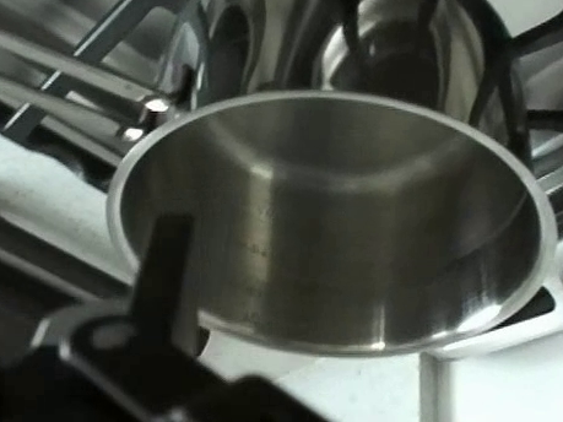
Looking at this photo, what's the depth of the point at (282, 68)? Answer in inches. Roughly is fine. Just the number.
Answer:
12
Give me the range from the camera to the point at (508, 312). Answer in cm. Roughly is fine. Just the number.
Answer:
36
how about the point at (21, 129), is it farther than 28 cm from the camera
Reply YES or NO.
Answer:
YES
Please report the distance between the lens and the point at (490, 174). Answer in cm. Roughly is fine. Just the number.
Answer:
38
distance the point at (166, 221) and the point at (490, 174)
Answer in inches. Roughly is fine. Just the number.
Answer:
10
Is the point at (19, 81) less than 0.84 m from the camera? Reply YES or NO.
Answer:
YES
